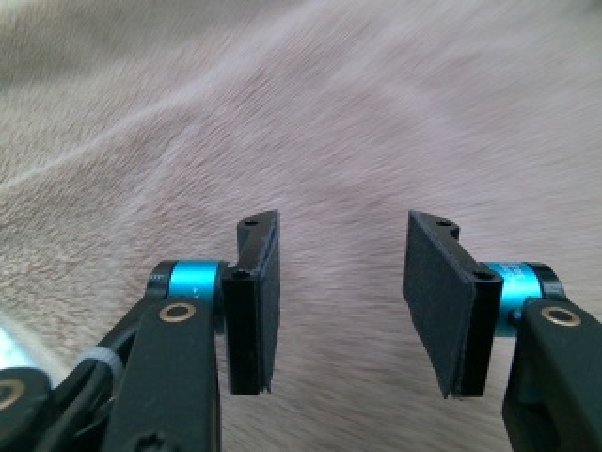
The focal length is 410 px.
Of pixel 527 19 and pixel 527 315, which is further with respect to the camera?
pixel 527 19

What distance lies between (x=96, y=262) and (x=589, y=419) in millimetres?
134

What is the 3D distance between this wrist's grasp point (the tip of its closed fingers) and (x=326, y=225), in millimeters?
31

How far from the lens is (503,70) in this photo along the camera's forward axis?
0.613ft

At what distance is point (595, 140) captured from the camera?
16.5cm

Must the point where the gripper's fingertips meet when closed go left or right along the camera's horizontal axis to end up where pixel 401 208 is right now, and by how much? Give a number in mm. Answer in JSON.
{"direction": "right", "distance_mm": 26}

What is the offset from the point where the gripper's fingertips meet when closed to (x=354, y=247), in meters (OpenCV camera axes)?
(0.007, 0.000, 0.025)

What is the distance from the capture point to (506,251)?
0.138m

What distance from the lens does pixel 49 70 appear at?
183mm

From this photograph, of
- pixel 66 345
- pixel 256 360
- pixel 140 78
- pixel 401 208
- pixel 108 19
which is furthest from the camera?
pixel 108 19

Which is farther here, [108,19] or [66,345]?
[108,19]

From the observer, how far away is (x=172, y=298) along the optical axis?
7.5cm

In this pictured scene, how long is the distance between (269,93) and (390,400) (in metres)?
0.129

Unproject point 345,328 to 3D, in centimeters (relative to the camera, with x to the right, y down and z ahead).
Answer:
(1.3, 3.1, 12.4)

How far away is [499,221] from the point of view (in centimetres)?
14.4

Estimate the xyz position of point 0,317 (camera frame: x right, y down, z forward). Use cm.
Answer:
(-9.2, 2.8, 12.5)

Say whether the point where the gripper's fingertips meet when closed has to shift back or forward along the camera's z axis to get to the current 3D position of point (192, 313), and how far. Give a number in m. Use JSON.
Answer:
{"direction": "back", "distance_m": 0.043}

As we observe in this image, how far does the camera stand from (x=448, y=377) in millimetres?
77

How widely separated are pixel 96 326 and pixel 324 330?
69mm

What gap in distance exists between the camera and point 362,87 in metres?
0.179

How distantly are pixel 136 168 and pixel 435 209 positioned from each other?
0.369 feet

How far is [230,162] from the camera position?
0.515 ft

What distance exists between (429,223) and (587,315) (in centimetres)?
3.8

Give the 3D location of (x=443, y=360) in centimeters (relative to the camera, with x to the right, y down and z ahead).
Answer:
(2.8, 2.6, 8.0)

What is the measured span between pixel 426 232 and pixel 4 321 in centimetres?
12.6

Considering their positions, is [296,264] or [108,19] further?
[108,19]

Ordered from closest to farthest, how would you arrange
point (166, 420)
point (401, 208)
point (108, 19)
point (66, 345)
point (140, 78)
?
point (166, 420) < point (66, 345) < point (401, 208) < point (140, 78) < point (108, 19)
